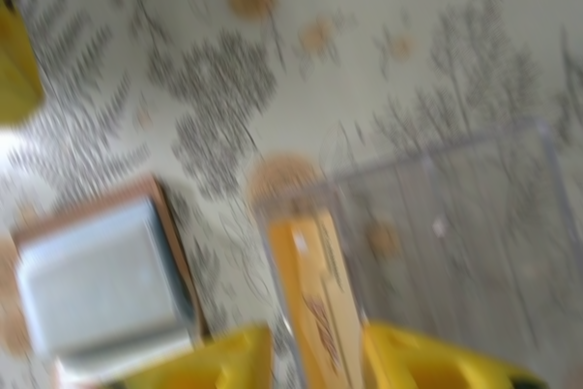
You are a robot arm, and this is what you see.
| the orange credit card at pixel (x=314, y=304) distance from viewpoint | 0.161 metres |
